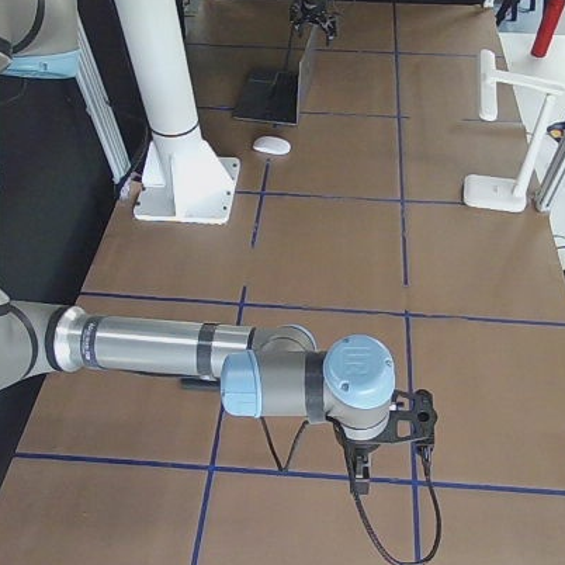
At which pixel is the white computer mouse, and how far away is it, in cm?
(270, 145), 157.7 cm
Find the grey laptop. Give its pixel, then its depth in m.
(271, 97), 1.747 m
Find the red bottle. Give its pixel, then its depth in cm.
(550, 16), 201.2 cm
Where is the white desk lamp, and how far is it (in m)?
(484, 191), 1.456 m
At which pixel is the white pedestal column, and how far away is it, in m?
(184, 179), 1.378 m
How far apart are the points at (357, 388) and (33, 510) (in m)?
0.78
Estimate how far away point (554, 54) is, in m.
2.12
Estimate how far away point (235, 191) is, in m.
1.47
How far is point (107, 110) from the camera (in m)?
1.28
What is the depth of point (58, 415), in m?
1.09
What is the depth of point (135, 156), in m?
1.40
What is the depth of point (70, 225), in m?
1.41
